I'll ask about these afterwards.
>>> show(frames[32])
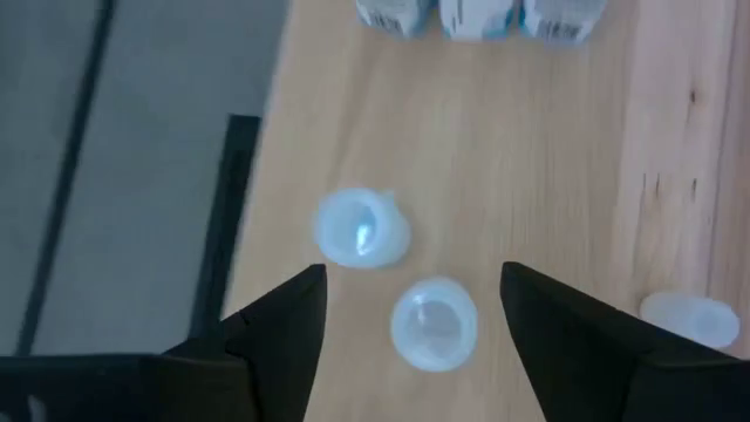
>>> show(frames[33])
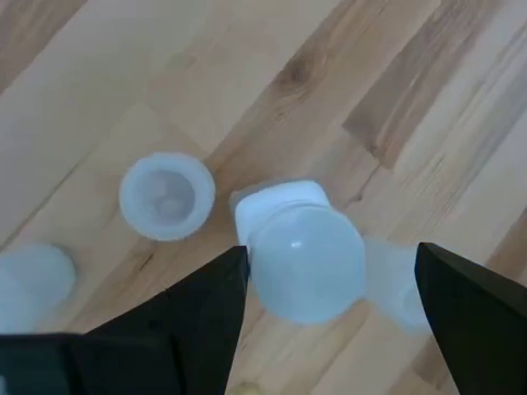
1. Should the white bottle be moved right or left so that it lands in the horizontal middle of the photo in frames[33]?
right
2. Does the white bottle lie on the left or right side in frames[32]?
right
